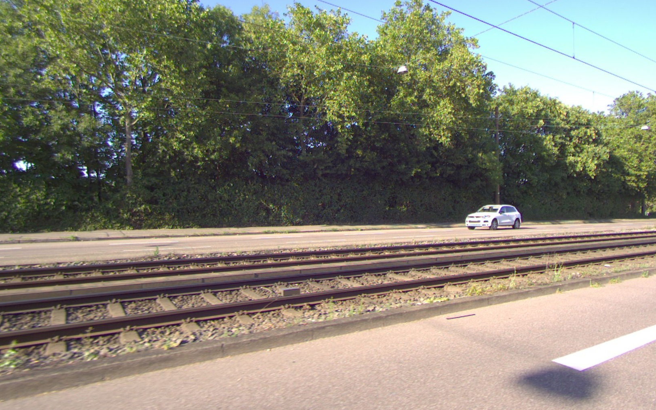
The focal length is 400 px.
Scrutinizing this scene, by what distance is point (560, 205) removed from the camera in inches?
2038

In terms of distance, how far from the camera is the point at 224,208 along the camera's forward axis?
2575cm

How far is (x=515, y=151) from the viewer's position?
4821 cm

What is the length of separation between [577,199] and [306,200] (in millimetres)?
41172

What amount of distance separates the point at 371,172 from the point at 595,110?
50135 millimetres

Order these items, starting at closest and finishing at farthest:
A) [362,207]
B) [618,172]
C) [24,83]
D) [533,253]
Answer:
[533,253]
[24,83]
[362,207]
[618,172]

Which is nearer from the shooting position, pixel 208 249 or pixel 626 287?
pixel 626 287

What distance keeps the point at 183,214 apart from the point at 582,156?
4830 cm

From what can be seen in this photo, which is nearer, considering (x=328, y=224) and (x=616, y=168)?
(x=328, y=224)

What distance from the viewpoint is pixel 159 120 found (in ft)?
83.1

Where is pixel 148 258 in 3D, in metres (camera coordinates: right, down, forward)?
(-4.06, 1.17, 8.82)

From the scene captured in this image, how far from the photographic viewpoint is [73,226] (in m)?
20.7

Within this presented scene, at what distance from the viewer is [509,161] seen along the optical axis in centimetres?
4546

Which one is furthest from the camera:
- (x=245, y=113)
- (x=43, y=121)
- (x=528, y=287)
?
(x=245, y=113)

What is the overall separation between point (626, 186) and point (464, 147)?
115 ft

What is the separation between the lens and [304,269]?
8.23 metres

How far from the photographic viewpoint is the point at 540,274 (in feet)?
26.1

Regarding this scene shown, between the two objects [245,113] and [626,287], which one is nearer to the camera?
[626,287]

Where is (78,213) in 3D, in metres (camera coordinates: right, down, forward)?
(-13.55, 0.43, 20.97)

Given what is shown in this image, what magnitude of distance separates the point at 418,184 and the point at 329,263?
94.5 feet

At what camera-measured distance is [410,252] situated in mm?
11279

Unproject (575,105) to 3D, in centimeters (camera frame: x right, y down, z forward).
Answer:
(3003, -1167, 4958)

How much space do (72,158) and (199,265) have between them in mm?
15427
